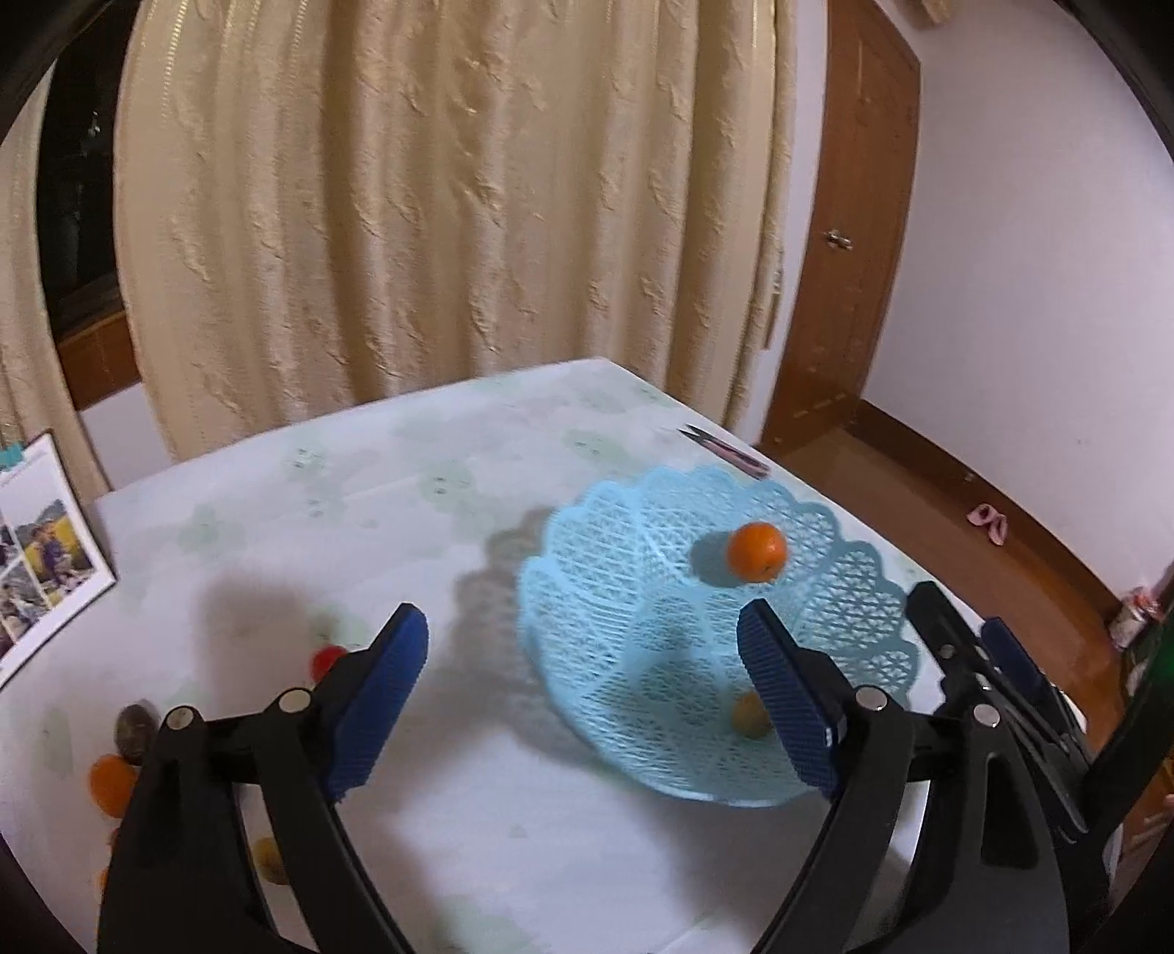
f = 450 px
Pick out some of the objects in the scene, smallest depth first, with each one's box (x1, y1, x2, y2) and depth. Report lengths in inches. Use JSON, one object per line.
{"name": "yellow-brown round fruit", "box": [731, 691, 773, 740], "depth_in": 7.5}
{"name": "red ball", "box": [310, 645, 348, 684], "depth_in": 7.6}
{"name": "orange fruit", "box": [726, 522, 788, 583], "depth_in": 10.0}
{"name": "light blue plastic basket", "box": [519, 467, 919, 806], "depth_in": 10.2}
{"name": "scissors", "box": [679, 425, 770, 480], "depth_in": 15.5}

